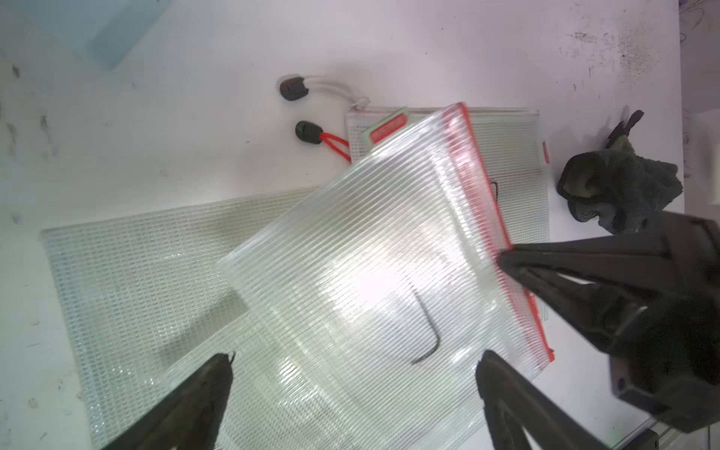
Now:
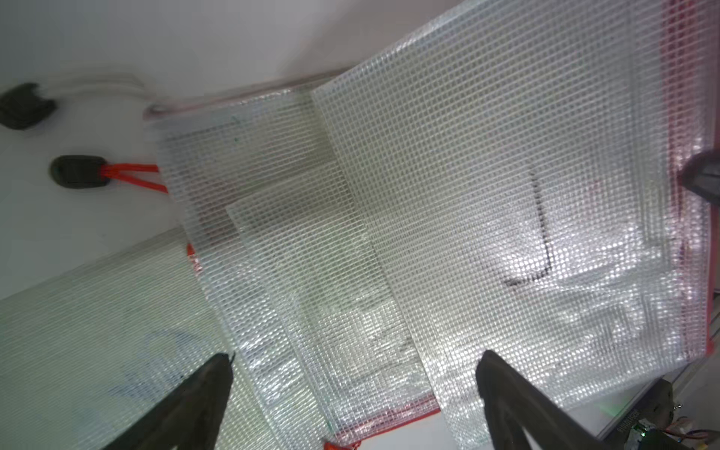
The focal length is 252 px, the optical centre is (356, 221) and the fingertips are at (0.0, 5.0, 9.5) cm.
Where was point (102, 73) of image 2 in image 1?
[333, 80]
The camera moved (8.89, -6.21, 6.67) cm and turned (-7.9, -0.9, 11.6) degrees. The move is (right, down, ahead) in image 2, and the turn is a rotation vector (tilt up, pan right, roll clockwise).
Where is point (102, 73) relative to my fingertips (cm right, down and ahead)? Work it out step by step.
Same point in image 1: (333, 80)
Lens distortion: small
Without the rotation = (333, 80) rotated by (7.9, 0.9, -11.6) degrees = (301, 39)
Parallax in x = 301 - 102 = 199 px
Pixels from centre = 301 - 356 = -55 px
Depth = (focal length * move right - pixels from centre * move ahead) / parallax = (252 * 8.89 - (-55) * 6.67) / 199 = (2240.28 - (-366.85)) / 199 = 2607.13 / 199 = 13.1 cm
Right of the camera ~ -13.3 cm
Down from the camera ~ -7.3 cm
Offset = (right, down, depth) - fingertips = (-13.3, -7.3, 13.1) - (0.0, 5.0, 9.5) = (-13.3, -12.3, 3.6) cm
Between the fingers? no
